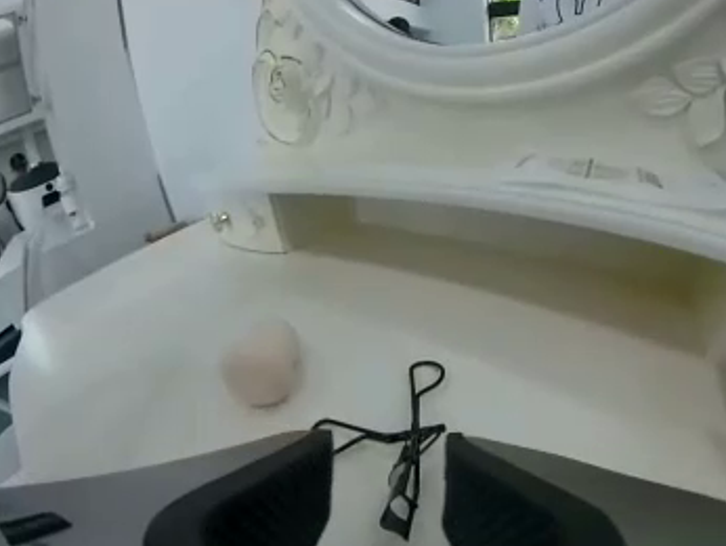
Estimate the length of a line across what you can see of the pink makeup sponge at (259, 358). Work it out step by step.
Real size ≈ 4.4 cm
Edge pixels: (240, 333), (290, 396)
Size in pixels = √((290 − 240)² + (396 − 333)²) = 80 px
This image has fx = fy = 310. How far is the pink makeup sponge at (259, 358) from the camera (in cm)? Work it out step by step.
Distance from the camera = focal length × real size ÷ size in pixels = 310 × 4.4 ÷ 80 = 17.1 cm
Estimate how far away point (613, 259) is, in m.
0.239
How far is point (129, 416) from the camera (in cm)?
15.9
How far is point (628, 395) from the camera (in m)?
0.141
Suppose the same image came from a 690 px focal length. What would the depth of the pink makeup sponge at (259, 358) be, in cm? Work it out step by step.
Distance from the camera = focal length × real size ÷ size in pixels = 690 × 4.4 ÷ 80 = 38.0 cm
